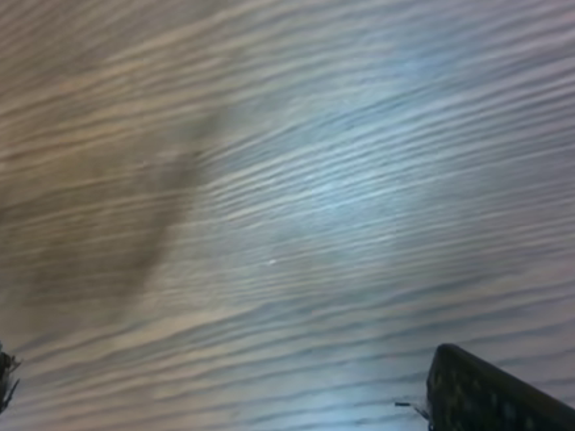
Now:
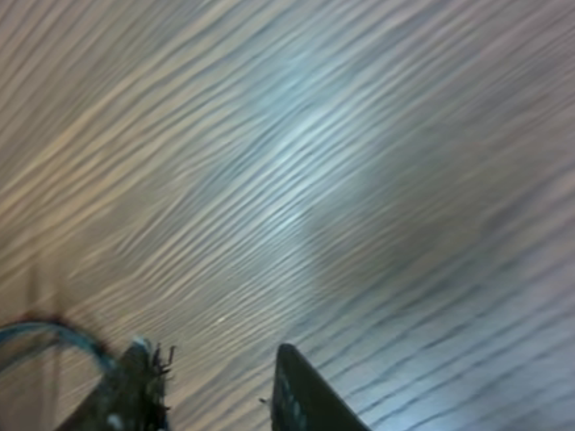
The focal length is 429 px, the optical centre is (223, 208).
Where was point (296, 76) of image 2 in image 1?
[457, 51]
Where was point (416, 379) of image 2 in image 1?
hidden
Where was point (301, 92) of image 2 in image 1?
[456, 69]
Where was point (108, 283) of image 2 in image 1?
[175, 186]
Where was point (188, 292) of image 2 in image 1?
[252, 224]
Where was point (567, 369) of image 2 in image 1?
out of view
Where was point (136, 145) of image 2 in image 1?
[260, 62]
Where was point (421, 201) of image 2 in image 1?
[533, 224]
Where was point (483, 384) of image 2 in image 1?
hidden
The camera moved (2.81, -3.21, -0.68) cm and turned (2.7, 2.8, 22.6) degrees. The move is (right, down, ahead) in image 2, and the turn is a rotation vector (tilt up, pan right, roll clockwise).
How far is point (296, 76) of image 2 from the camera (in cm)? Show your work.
In image 1: (457, 51)
Lens distortion: small
With the camera's turn undone = (457, 51) rotated by (-2.7, -2.8, -22.6) degrees = (356, 6)
Parallax in y = 6 - 76 = -70 px
Pixels from centre = 6 - 208 = -202 px
Depth = (focal length * move down - pixels from centre * move ahead) / parallax = (429 * (-3.21) - (-202) * (-0.68)) / (-70) = (-1377.09 - 137.36) / (-70) = -1514.45 / (-70) = 21.6 cm
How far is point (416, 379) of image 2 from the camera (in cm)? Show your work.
In image 1: hidden, so can't triangulate
Depth ≈ 20.9 cm
